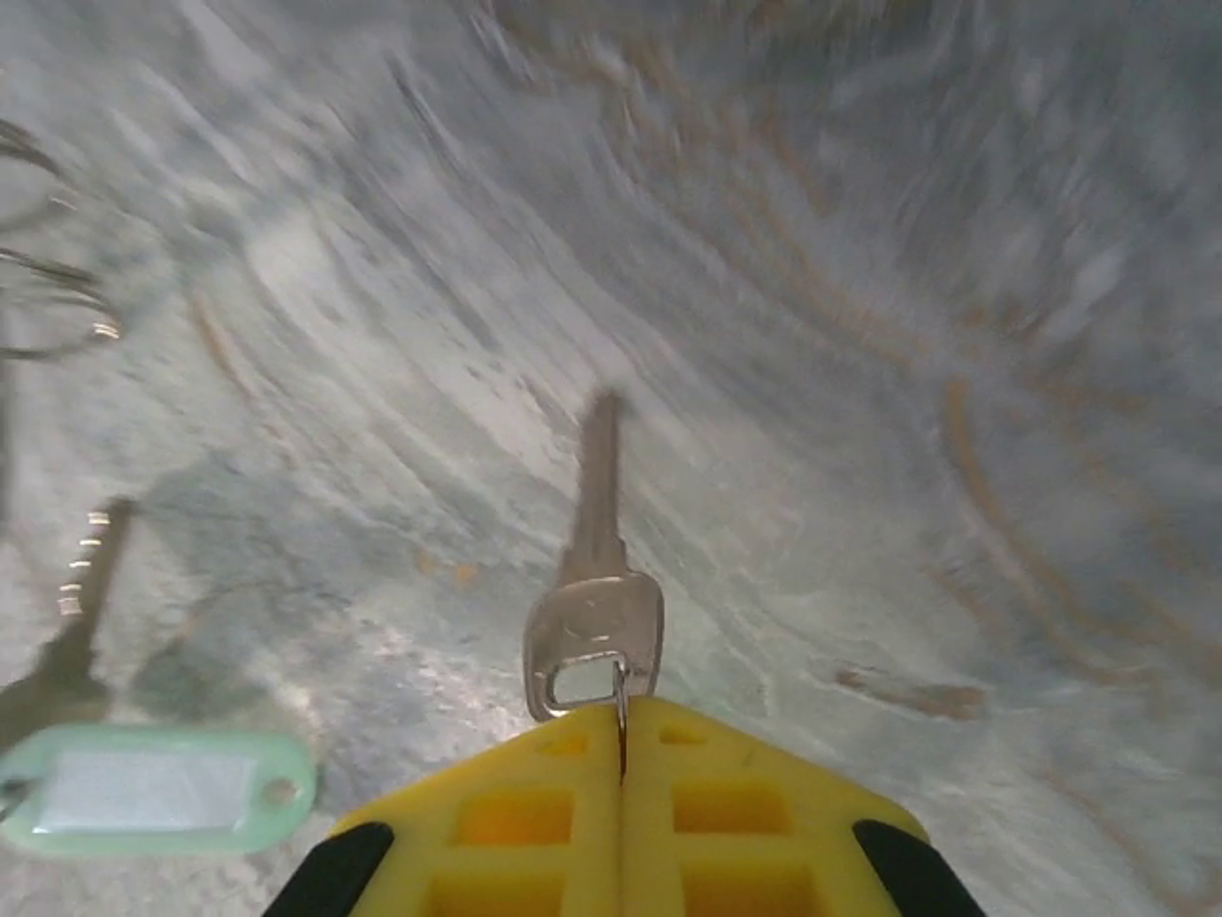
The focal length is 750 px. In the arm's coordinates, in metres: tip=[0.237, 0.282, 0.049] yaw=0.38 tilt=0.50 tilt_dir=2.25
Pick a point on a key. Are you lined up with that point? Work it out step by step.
Key: at (600, 612)
Spot straight below the gripper: (649, 680)
Gap right in the image ≈ -0.007 m
Gap up in the image ≈ 0.012 m
Image right, in the arm's axes = (cos(yaw), sin(yaw)) = (cos(0.38), sin(0.38)) = (0.929, 0.371)
Image up, in the arm's axes = (-sin(yaw), cos(yaw)) = (-0.371, 0.929)
Move = gap right × image right + gap up × image up = -0.007 × (0.929, 0.371) + 0.012 × (-0.371, 0.929) = (-0.011, 0.009) m
Target = tip + move = (0.237, 0.282) + (-0.011, 0.009) = (0.226, 0.291) m
Distance to move = √((-0.011)² + 0.009²) = 0.014 m
Lined up (within 0.02 m)? 0.014 < 0.02, so yes
